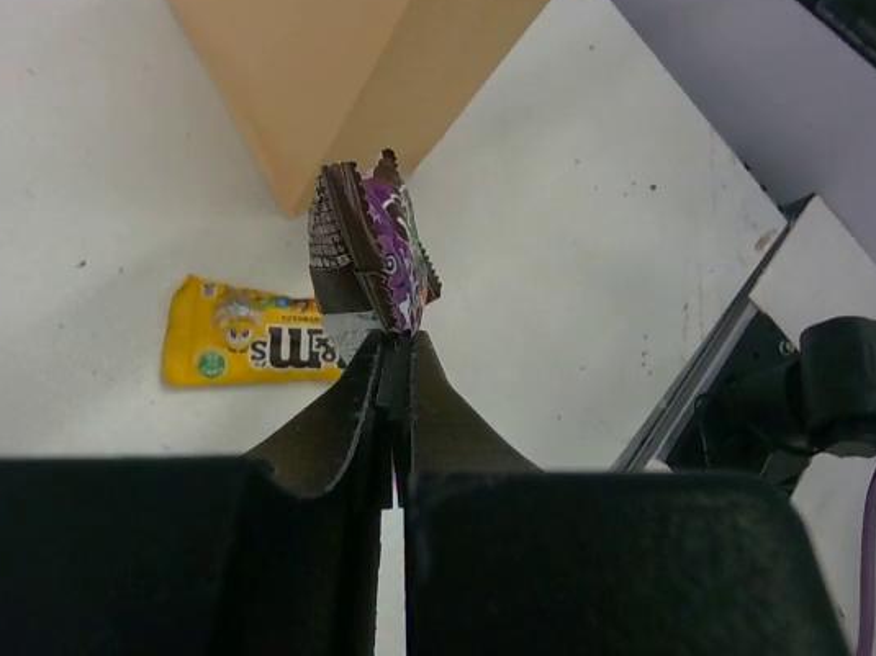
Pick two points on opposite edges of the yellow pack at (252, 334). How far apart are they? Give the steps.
Physical span ≈ 5.4 cm
Opposite edges: (252, 290), (252, 381)
Span in pixels = 381 − 290 = 91 px
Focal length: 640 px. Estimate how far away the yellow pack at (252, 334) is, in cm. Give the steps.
Depth = focal length × physical span ÷ span in pixels = 640 × 5.4 ÷ 91 = 38.0 cm
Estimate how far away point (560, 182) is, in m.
0.55
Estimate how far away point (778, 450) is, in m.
0.52
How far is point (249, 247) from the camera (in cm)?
40.7
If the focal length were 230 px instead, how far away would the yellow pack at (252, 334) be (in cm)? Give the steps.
Depth = focal length × physical span ÷ span in pixels = 230 × 5.4 ÷ 91 = 13.6 cm
